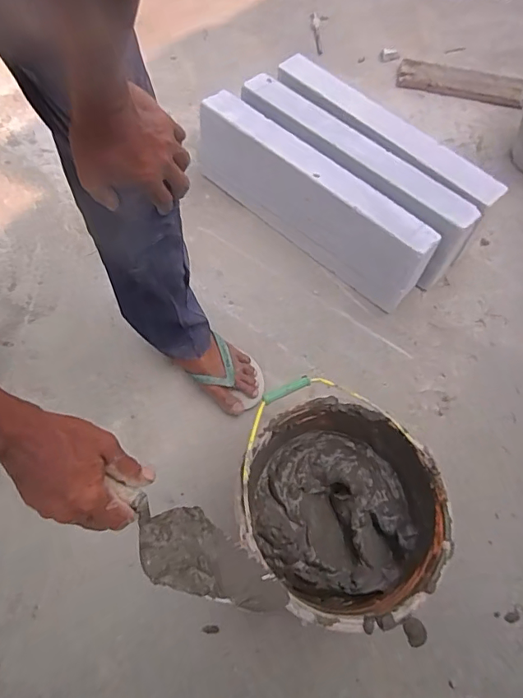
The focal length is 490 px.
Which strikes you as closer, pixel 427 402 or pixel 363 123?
pixel 427 402

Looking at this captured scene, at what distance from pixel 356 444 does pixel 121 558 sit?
1.363ft

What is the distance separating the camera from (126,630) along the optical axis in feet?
2.400

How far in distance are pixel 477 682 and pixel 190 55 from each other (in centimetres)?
164.3

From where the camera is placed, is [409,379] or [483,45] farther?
[483,45]

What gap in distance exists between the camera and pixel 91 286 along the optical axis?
103.0 cm

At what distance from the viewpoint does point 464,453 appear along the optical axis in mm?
893

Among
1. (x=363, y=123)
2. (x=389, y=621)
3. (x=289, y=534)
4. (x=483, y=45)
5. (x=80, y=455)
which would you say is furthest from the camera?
(x=483, y=45)

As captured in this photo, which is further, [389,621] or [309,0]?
[309,0]

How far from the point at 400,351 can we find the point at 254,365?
0.301 m

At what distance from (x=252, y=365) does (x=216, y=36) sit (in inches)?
43.93

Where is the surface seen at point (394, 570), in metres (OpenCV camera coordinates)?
(0.191, 0.317, 0.696)

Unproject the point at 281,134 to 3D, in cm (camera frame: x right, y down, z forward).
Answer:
(4.2, -44.4, 100.5)

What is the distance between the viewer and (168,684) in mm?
711

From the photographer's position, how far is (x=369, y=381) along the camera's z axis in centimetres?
96.5

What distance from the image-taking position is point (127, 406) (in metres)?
0.909

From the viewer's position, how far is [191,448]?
0.867 meters

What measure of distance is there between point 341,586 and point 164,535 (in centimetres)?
33.1

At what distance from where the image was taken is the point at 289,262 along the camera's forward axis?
109.9 cm

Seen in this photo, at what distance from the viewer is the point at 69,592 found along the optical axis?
0.739 metres

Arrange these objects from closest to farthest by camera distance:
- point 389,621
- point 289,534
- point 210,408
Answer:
point 389,621 < point 289,534 < point 210,408

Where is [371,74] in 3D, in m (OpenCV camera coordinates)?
(0.327, -0.817, 1.445)

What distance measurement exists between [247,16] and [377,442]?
1.434 m
